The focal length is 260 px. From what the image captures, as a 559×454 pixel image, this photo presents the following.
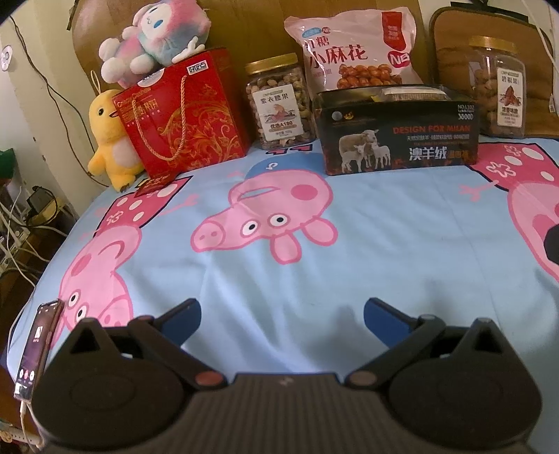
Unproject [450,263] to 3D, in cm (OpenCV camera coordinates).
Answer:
(12.6, 1.8, 17.0)

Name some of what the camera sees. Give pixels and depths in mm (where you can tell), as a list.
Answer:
- open black box (398,133): 248 mm
- phone (37,346)
- pink plush (154,38): 281 mm
- gold-lidded nut jar (278,101): 355 mm
- red gift bag (182,112): 349 mm
- yellow plush (108,140): 399 mm

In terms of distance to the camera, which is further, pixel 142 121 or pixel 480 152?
pixel 142 121

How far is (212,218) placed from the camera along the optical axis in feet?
0.952

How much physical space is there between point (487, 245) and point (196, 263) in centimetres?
26.3

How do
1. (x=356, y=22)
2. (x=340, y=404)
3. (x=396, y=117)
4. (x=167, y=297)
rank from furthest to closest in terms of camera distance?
(x=356, y=22)
(x=396, y=117)
(x=167, y=297)
(x=340, y=404)

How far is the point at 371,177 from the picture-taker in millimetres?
274

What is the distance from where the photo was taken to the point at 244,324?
0.585 ft

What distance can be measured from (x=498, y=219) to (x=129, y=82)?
1.859 ft

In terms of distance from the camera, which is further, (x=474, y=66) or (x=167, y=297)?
(x=474, y=66)

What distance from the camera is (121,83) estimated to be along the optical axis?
13.49 inches

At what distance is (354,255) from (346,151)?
0.438ft

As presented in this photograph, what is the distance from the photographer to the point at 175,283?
22.7 cm

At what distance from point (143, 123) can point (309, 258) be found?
38.4 cm

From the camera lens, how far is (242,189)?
321 mm

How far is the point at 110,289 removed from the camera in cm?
24.2

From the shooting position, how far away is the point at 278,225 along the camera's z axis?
0.824 feet

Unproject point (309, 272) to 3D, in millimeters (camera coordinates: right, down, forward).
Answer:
(18, 25, 199)
